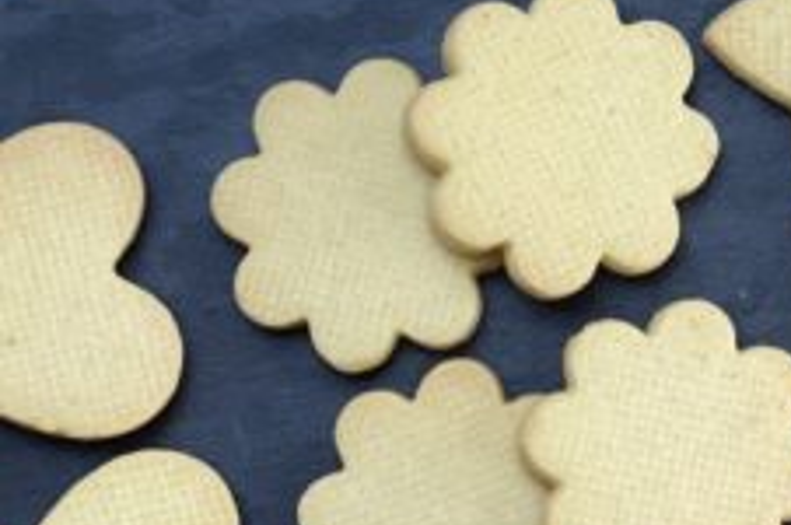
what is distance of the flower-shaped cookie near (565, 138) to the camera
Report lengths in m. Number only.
0.580
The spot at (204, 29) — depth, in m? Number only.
0.598
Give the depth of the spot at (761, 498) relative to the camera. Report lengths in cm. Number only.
56.7
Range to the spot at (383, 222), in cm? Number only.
58.1
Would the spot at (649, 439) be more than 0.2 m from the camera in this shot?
Yes
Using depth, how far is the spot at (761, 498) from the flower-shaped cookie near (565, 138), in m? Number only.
0.067
